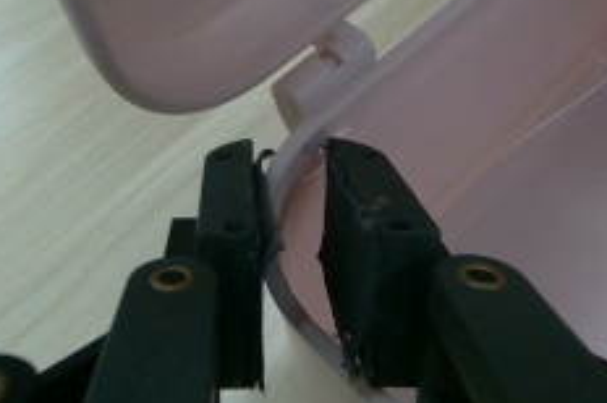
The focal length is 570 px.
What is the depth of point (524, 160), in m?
0.228
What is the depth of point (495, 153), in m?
0.227
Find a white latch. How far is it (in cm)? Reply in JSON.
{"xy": [344, 56], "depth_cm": 8.5}
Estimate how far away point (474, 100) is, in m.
0.169
